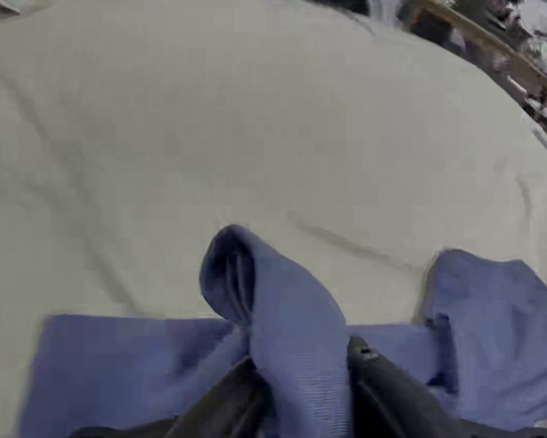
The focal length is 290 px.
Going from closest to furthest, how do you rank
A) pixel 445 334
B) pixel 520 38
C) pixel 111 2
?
pixel 445 334, pixel 111 2, pixel 520 38

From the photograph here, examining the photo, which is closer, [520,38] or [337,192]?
[337,192]

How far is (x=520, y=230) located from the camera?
11.24 inches

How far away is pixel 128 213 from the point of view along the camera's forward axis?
0.183m

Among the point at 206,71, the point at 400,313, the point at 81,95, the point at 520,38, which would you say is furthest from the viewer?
the point at 520,38

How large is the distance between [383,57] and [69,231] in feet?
2.052

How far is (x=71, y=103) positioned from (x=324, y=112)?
0.273 meters

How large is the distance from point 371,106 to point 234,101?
0.189m

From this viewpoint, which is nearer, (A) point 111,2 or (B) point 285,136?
(B) point 285,136

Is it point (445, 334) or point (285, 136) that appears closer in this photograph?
point (445, 334)

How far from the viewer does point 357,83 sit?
0.396 metres

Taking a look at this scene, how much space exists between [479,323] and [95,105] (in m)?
0.368

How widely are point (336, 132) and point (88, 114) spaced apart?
0.249 meters

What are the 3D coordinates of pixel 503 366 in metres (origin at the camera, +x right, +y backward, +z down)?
(0.148, -0.137, 0.103)

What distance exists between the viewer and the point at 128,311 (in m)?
0.147

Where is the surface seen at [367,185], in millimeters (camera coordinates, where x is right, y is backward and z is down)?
(86, -257, -31)

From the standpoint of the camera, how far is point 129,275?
16.0cm

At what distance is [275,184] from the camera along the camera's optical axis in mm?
230

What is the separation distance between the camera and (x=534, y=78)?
4.222 ft

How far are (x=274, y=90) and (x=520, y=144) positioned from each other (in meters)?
0.577

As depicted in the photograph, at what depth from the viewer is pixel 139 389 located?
0.349 feet

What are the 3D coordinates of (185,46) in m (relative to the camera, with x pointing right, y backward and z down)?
(-0.127, -0.343, -0.230)

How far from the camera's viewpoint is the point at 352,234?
0.218 meters
